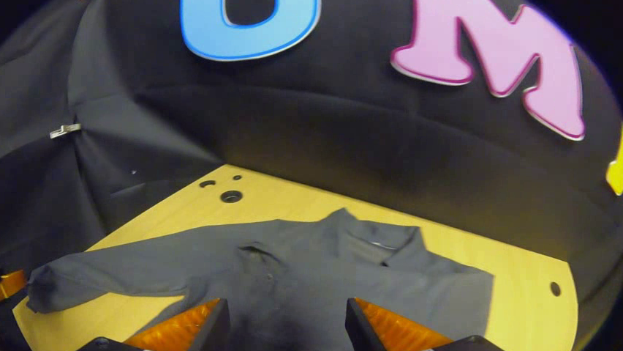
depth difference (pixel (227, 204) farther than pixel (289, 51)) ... 0.15 m
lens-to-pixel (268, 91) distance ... 0.40 m
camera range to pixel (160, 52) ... 0.37 m
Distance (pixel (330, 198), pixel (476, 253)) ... 0.37 m
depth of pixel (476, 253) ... 0.39 m
